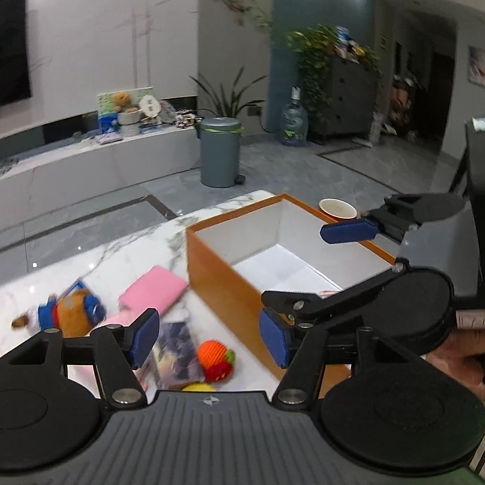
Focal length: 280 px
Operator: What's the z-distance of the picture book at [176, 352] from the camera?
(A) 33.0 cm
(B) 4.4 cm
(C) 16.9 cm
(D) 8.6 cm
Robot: A
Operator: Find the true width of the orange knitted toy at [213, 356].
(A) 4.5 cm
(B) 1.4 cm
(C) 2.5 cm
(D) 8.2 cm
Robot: A
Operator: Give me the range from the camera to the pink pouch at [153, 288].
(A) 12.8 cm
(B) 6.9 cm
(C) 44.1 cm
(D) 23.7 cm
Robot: C
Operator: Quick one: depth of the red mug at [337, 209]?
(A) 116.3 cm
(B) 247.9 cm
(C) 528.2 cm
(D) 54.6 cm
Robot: D
